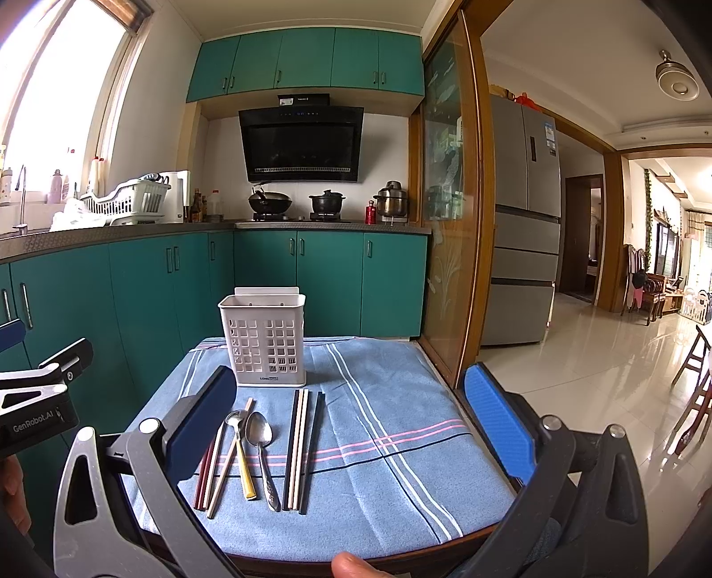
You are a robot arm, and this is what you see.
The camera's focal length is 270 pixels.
distance camera to the white perforated utensil holder near (265, 340): 17.2 inches
the metal spoon near (262, 453) camera depth: 11.8 inches
the blue striped cloth near (382, 445)/the pale chopstick near (225, 471) closer to camera: The pale chopstick
